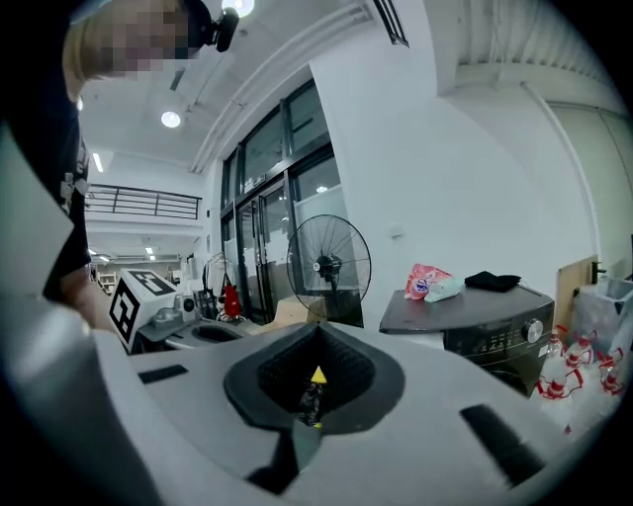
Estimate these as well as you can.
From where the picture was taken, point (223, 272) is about 307cm away.
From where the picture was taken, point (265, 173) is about 230cm away.
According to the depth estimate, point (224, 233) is 337cm from the camera.
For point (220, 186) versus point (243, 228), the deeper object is point (220, 186).
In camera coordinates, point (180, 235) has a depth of 332cm.
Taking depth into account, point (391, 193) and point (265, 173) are 207cm apart.
